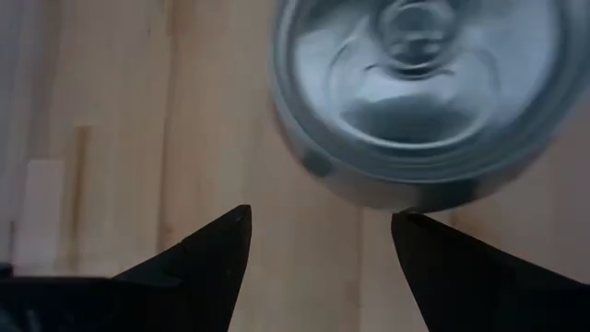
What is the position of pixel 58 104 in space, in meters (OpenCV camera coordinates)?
(-0.194, -0.052, 0.240)

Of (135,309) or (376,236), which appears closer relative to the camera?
(135,309)

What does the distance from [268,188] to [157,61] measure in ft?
0.421

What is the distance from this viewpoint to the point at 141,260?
0.206 metres

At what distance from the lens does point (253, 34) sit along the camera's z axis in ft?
0.648

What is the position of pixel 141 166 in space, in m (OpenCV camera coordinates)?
(-0.111, -0.002, 0.213)

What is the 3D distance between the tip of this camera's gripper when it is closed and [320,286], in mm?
79

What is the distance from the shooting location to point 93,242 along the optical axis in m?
0.219

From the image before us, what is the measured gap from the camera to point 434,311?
0.264ft

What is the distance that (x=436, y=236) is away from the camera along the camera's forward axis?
0.260ft

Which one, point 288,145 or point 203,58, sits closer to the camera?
point 288,145

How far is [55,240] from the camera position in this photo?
0.753 ft

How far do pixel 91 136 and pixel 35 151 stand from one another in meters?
0.060

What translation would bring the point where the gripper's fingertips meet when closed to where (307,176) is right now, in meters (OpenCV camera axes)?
(-0.004, -0.014, 0.070)

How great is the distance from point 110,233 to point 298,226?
0.467 feet

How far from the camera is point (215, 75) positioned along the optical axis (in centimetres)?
20.3

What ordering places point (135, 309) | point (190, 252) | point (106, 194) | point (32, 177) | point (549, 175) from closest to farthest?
point (135, 309), point (190, 252), point (549, 175), point (106, 194), point (32, 177)

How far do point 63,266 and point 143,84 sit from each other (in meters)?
0.151

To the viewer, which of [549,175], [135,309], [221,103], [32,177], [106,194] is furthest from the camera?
[32,177]

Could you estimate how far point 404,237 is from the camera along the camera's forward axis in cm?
9.6

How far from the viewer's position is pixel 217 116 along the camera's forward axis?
7.86 inches

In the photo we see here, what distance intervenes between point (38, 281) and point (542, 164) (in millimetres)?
191

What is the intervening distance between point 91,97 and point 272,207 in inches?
6.80

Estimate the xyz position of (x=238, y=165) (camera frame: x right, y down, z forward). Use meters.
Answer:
(-0.038, -0.002, 0.192)

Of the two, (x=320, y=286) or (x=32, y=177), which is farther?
(x=32, y=177)

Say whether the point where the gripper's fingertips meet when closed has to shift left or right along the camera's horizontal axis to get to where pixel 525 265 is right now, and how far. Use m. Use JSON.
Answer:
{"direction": "right", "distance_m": 0.040}

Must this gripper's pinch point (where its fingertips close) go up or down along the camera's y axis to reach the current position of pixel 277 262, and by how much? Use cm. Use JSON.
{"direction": "down", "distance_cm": 3.7}
